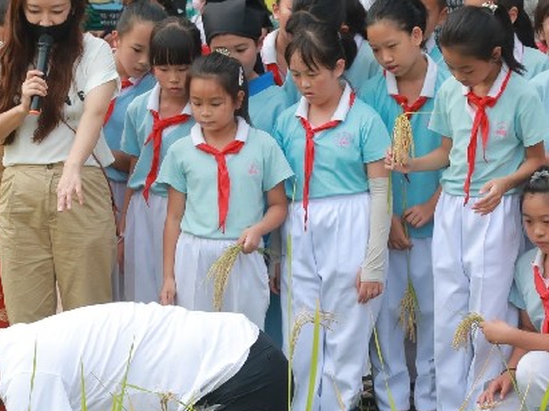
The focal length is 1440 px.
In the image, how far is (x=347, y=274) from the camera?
443 cm

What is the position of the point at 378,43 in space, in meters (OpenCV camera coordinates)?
(0.33, -0.51, 4.59)

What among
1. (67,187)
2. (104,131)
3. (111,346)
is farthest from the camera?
(104,131)

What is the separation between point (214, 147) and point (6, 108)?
0.64 meters

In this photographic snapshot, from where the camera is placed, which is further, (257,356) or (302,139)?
(302,139)

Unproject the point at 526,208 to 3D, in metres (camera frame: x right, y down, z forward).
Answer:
(0.74, 0.01, 4.24)

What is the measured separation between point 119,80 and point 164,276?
642 millimetres

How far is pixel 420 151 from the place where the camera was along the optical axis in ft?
15.4

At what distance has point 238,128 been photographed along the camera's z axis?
4.45 meters

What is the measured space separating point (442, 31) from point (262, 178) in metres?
0.70

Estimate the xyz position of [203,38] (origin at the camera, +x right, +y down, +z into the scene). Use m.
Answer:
(-0.25, -0.60, 5.19)

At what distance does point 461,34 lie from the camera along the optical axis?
14.2ft

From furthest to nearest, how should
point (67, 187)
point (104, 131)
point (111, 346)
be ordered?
point (104, 131)
point (67, 187)
point (111, 346)

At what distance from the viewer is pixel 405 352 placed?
488cm

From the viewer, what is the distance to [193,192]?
14.7ft

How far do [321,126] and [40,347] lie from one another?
6.22 feet

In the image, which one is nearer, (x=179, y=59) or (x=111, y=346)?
(x=111, y=346)

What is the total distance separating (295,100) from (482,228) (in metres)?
0.80

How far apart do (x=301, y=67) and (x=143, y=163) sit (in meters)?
0.71

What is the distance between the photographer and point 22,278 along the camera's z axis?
4408 mm

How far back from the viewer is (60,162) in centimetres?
438

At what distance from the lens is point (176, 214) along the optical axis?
4.54 metres
